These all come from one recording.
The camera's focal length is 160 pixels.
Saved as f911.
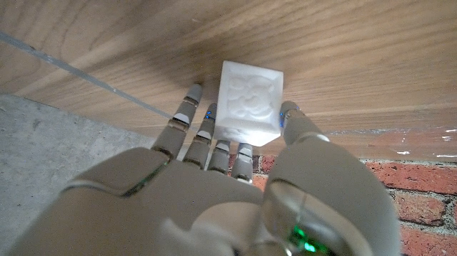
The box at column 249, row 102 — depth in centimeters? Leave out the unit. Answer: 11.8
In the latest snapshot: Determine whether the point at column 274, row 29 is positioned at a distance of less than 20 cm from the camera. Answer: yes
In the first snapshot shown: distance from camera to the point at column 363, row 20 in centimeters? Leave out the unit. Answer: 9.0
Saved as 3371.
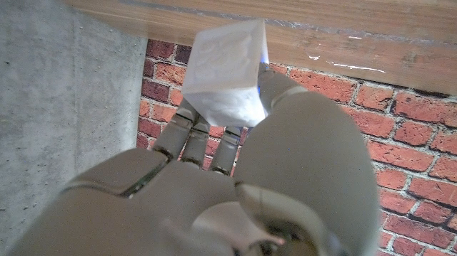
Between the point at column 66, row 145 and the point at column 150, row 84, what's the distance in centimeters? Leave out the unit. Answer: 30.8
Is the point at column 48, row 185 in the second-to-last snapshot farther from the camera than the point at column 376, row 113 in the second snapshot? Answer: no
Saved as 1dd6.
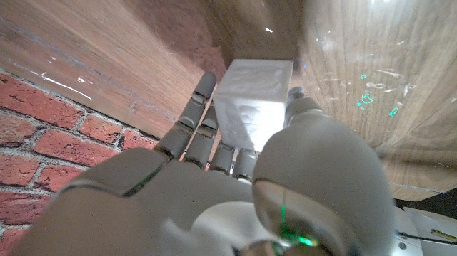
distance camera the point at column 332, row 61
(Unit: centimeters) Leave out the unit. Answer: 12.5
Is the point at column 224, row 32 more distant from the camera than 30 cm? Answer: no
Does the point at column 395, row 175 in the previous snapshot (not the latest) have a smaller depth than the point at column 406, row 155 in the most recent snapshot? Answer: no
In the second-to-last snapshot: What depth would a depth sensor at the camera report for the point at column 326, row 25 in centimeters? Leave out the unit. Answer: 22.7
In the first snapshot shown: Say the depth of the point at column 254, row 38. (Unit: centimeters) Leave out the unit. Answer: 10.9
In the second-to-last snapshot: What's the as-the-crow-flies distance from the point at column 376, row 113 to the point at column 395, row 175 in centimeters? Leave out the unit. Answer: 19.4
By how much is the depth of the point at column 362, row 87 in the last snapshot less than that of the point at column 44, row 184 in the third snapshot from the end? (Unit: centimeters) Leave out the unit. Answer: 16.9
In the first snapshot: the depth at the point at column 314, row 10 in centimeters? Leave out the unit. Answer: 8.7
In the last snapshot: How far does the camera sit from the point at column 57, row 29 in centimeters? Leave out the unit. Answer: 16.8
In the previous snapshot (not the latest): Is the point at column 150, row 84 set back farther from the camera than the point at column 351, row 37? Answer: yes
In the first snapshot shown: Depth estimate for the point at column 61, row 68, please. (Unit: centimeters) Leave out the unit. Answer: 17.3
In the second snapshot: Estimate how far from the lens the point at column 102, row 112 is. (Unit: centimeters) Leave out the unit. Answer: 55.9
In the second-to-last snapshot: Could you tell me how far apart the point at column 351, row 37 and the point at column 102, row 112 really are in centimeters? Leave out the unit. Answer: 71.5
